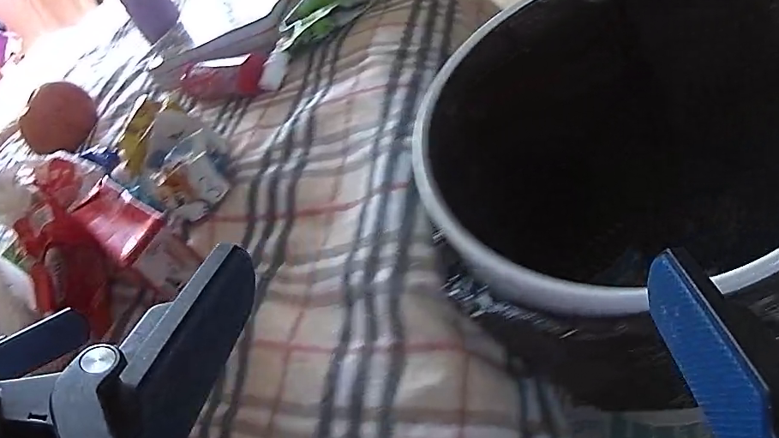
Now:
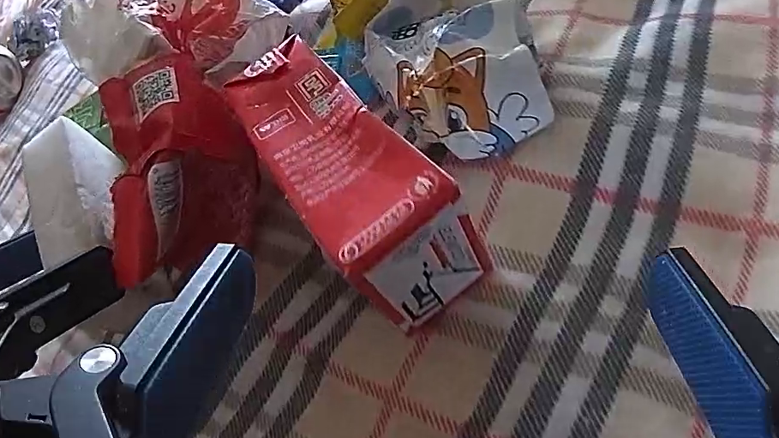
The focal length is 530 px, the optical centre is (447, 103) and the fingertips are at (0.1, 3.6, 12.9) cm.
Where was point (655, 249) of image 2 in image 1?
[282, 236]
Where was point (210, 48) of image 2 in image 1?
[66, 194]
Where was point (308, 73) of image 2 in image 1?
[110, 192]
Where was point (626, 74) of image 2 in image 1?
[272, 153]
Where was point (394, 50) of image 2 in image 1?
[155, 173]
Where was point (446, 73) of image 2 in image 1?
[169, 177]
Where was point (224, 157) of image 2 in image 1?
[82, 244]
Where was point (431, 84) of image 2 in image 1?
[165, 184]
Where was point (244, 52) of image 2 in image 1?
[84, 192]
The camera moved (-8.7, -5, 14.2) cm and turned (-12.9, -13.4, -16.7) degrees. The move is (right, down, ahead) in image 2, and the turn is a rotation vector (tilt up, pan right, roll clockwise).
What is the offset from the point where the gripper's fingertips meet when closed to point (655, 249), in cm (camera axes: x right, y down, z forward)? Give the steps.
Match in image 1: (282, 236)
Lens distortion: too large to triangulate
Depth by eye ≈ 13.5 cm
Right of the camera ≈ 5.8 cm
Down from the camera ≈ 4.0 cm
From the fingertips = (right, down, depth) − fingertips = (5.8, 4.0, 13.5) − (0.1, 3.6, 12.9) = (5.7, 0.4, 0.6) cm
Between the fingers? no
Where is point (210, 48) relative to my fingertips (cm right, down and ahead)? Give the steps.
Match in image 1: (66, 194)
Lens distortion: significant, but it mostly cancels in the depth
Corrected for the turn = (66, 194) rotated by (12.9, 13.4, 16.7) degrees = (234, -12)
Disparity in y = -12 − 48 = -60 px
Pixels from centre = -12 − 103 = -115 px
Depth = (focal length × move down − pixels from centre × move ahead) / disparity = (530 × (-5) − (-115) × 14.2) / (-60) = (-2650 − (-1633)) / (-60) = -1017 / (-60) = 16.9 cm
Right of the camera ≈ -8.2 cm
Down from the camera ≈ -1.9 cm
From the fingertips = (right, down, depth) − fingertips = (-8.2, -1.9, 16.9) − (0.1, 3.6, 12.9) = (-8.3, -5.5, 4.0) cm
Between the fingers? no
